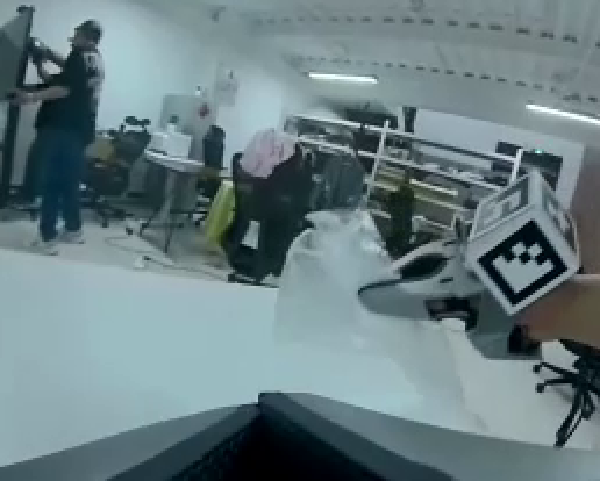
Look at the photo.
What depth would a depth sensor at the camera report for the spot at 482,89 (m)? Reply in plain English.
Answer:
Looking through the camera, the spot at 482,89 is about 4.28 meters away.
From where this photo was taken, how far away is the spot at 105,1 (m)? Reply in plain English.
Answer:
In this image, the depth of the spot at 105,1 is roughly 2.84 meters.
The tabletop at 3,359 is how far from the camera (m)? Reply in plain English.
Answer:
The distance between the camera and the tabletop at 3,359 comes out to 0.32 meters.
